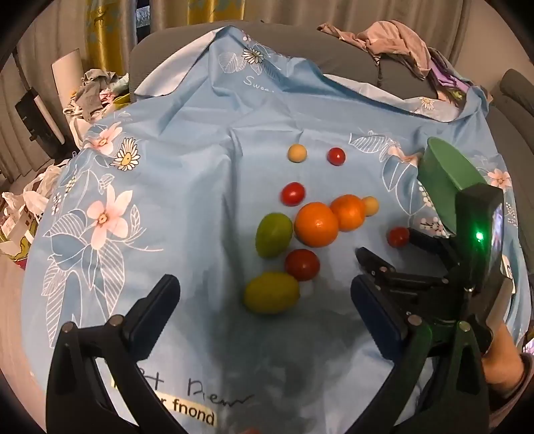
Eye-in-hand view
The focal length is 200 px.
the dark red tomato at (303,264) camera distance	7 in
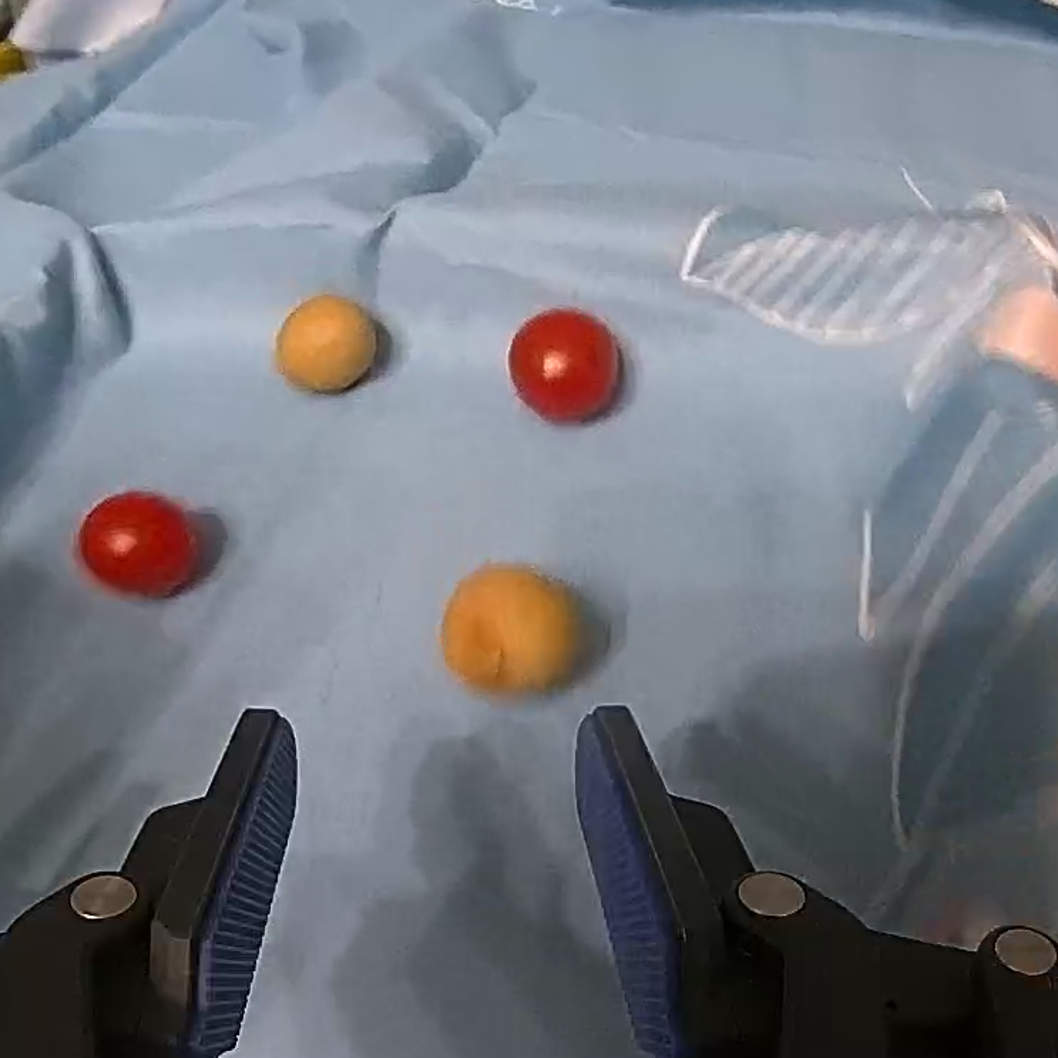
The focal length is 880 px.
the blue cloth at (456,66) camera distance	13 in
